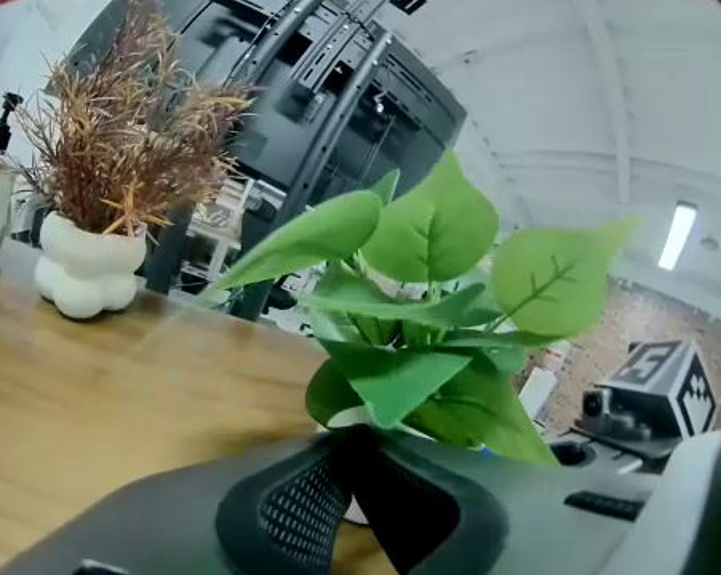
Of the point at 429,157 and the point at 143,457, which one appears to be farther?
the point at 429,157

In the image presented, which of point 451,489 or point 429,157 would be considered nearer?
point 451,489

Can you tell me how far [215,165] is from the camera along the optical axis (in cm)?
19.9

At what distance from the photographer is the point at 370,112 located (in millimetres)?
628

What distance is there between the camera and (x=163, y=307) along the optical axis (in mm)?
244

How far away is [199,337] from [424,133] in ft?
2.798

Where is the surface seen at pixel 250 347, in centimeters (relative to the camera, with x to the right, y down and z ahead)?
(-13.4, 7.1, 27.0)

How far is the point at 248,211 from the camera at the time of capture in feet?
5.521

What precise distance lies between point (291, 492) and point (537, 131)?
111.84 inches

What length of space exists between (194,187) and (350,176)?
508 millimetres

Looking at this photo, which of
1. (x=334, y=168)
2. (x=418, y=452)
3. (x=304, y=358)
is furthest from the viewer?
(x=334, y=168)

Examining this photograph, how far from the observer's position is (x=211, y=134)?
0.173 m

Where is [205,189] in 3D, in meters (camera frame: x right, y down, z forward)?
(-0.153, -0.103, 0.211)

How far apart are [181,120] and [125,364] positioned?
7.65 inches

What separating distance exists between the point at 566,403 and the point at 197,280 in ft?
14.265

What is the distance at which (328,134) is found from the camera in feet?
1.572

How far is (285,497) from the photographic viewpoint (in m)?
0.054

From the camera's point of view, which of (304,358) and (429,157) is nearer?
(304,358)

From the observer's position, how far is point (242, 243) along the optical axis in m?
1.719

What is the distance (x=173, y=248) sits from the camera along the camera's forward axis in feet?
1.300

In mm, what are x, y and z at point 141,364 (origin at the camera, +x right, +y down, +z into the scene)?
(-172, 57, 142)

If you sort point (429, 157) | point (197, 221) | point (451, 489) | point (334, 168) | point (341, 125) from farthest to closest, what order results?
point (197, 221) → point (429, 157) → point (334, 168) → point (341, 125) → point (451, 489)

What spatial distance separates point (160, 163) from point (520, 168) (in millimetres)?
3201
